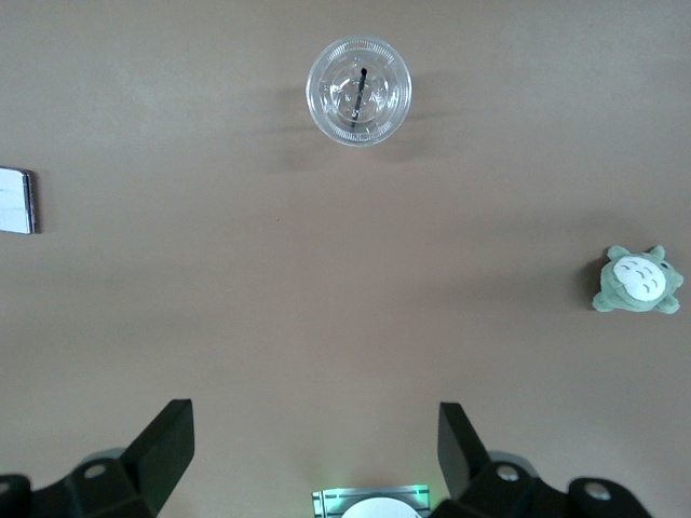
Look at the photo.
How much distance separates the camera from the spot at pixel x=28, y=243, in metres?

0.581 m

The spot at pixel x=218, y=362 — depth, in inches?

24.9 in

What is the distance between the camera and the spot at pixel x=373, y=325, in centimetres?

61.3 cm

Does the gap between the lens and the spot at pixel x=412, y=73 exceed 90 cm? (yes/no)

no

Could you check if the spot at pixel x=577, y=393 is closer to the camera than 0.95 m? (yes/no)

yes

